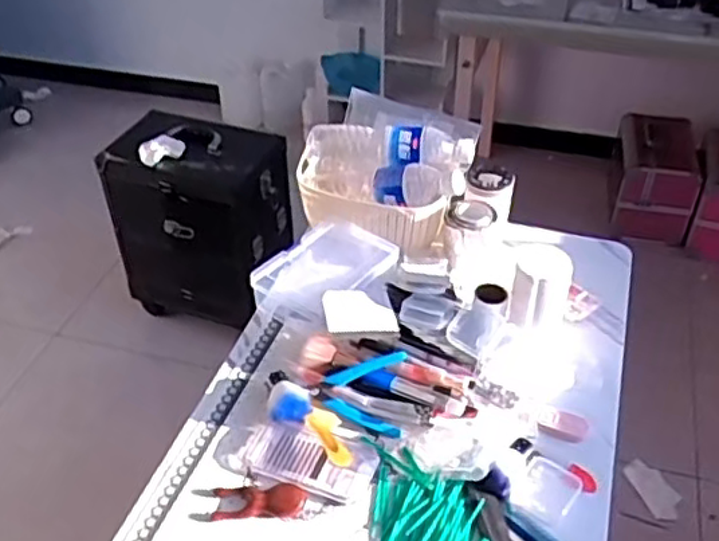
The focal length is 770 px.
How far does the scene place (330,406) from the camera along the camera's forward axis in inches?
32.93

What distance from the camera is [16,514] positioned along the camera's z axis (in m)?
1.625

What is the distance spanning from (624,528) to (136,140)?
134.3 centimetres

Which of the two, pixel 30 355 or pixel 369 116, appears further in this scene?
pixel 30 355

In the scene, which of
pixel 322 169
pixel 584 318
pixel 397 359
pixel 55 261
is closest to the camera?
pixel 397 359

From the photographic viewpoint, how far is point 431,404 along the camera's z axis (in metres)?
0.810

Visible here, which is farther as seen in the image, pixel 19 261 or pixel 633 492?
pixel 19 261

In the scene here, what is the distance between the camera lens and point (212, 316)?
6.398 ft

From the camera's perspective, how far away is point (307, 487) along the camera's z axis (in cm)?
76.8

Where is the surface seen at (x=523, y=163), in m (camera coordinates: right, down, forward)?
(0.559, -0.365, 2.624)

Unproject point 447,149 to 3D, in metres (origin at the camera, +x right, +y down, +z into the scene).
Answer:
(0.118, -0.162, 1.036)

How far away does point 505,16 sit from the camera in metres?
1.753

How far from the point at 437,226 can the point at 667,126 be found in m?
1.551

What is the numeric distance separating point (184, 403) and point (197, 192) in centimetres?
50.6

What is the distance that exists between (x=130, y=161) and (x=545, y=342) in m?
1.145

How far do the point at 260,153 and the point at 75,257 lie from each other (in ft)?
3.141

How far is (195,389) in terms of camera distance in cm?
184.3

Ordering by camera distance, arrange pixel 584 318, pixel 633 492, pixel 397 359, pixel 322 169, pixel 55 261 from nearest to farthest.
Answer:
pixel 397 359, pixel 584 318, pixel 322 169, pixel 633 492, pixel 55 261

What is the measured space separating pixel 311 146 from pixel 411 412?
0.436 meters

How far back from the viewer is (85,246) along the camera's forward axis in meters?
2.424

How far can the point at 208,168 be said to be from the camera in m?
1.709

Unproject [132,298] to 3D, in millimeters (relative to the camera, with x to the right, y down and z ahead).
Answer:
(-588, 73, 1992)

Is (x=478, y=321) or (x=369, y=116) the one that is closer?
(x=478, y=321)
